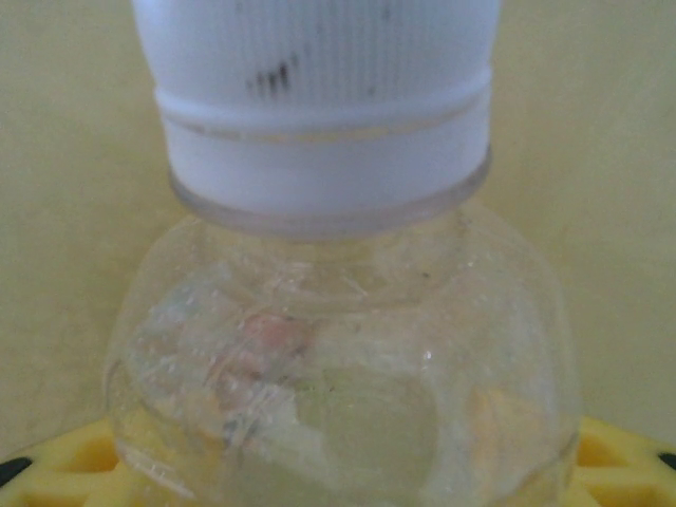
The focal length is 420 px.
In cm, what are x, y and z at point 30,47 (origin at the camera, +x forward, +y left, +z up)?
(10.7, 7.9, 5.4)

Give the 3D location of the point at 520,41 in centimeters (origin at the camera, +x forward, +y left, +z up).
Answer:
(11.3, -5.1, 5.9)

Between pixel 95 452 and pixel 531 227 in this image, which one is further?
pixel 531 227

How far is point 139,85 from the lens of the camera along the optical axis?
13.6 centimetres

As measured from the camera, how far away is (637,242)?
124 mm

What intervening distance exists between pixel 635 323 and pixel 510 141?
7.2 cm

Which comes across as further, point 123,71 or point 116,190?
point 116,190

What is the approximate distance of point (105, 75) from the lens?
12.6 cm

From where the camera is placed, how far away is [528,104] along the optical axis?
0.127 m

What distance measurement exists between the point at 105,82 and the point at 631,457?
0.157 metres

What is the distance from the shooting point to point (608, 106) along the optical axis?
109 millimetres

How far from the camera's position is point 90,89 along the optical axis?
12.6 cm

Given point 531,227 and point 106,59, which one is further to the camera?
point 531,227

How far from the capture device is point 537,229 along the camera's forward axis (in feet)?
0.528

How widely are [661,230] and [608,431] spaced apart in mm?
76

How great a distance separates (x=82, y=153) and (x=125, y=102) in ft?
0.075

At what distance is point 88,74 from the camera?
0.122m
